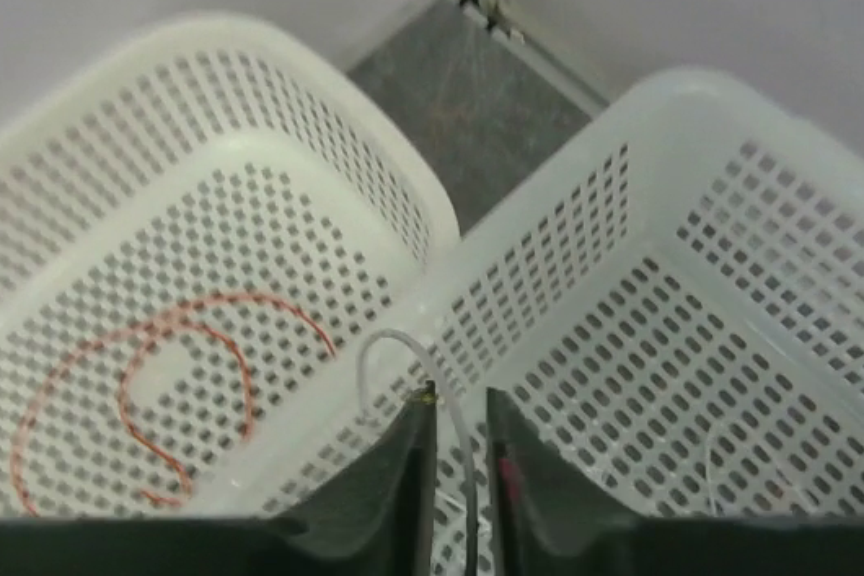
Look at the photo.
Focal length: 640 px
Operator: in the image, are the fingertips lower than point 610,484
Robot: no
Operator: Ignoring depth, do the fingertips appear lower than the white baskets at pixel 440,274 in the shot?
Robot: yes
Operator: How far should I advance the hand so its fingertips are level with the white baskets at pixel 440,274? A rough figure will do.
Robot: about 10 centimetres
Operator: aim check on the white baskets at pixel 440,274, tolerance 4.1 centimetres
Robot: no
